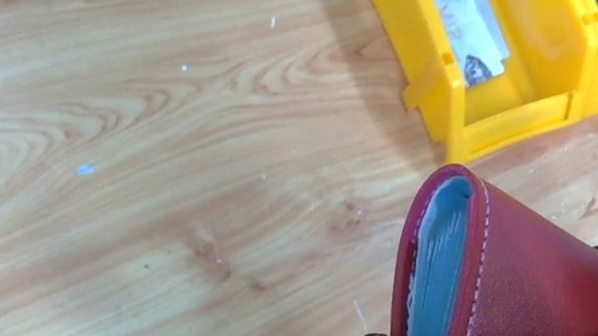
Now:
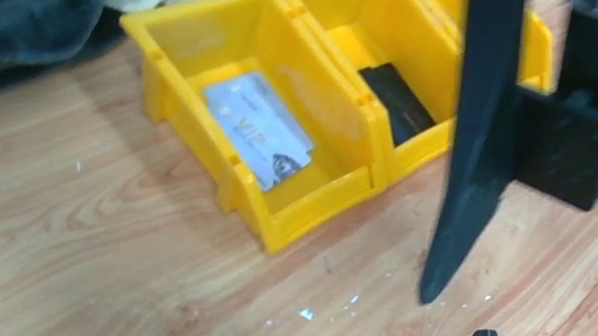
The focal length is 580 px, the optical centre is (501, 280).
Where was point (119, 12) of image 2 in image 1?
out of view
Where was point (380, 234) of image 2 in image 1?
[555, 171]
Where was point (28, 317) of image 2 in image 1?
[201, 179]
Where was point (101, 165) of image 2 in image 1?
[294, 26]
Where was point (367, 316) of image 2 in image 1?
hidden
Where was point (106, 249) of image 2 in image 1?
[285, 122]
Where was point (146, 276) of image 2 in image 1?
[319, 161]
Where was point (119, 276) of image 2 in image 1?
[293, 154]
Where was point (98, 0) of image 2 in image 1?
out of view
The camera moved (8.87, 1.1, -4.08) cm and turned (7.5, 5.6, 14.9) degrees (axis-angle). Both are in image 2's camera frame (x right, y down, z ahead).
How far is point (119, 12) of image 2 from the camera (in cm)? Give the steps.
Same point in image 1: out of view, so can't triangulate
Estimated depth ≈ 44.2 cm
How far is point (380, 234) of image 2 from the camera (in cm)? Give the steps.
Same point in image 1: (555, 171)
Lens distortion: small
With the camera's turn undone = (555, 171) rotated by (-7.5, -5.6, -14.9) degrees = (479, 245)
Disparity in x = 479 - 380 = 99 px
Pixels from centre = 479 - 501 = -22 px
Depth = (focal length · move right - pixels from centre · move ahead) / disparity = (580 · 8.87 - (-22) · (-4.08)) / 99 = (5144.6 - 89.76) / 99 = 5054.84 / 99 = 51.1 cm
